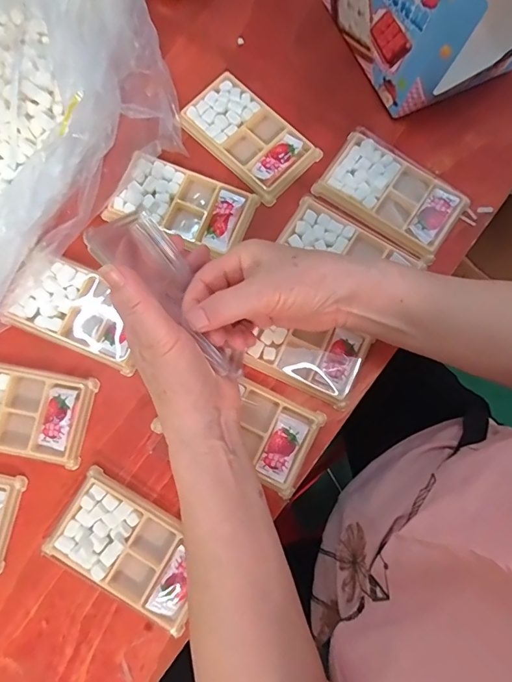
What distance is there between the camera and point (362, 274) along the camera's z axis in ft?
0.982

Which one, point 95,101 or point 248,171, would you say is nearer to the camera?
point 95,101

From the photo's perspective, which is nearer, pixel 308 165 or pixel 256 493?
pixel 256 493

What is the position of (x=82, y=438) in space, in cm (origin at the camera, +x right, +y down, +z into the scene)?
(-15.8, 8.9, 38.9)

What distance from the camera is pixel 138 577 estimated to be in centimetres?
36.8

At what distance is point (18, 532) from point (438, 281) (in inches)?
16.00

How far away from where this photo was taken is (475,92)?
455mm

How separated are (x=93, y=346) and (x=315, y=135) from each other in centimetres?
31.3

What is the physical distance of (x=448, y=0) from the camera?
1.123 ft

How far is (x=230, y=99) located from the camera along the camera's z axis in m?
0.441

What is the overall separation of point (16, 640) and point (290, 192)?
1.557 feet

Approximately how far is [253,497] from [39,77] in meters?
0.431

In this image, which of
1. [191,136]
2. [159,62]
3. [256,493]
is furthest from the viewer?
[191,136]

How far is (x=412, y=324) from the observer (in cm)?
31.4

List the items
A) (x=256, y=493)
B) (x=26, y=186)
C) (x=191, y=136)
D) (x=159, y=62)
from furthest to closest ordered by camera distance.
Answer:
1. (x=191, y=136)
2. (x=159, y=62)
3. (x=26, y=186)
4. (x=256, y=493)

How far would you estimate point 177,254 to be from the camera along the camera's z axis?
349mm

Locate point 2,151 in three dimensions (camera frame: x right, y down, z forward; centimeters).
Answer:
(-25.1, -18.9, 42.6)

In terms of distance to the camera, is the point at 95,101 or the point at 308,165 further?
the point at 308,165

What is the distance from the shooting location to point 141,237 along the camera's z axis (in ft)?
1.111

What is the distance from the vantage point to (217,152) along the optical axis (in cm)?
43.6

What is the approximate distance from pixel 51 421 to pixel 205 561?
20.3 cm

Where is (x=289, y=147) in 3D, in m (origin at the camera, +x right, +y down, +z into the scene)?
(0.033, -0.192, 0.427)

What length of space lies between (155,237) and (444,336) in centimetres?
23.4
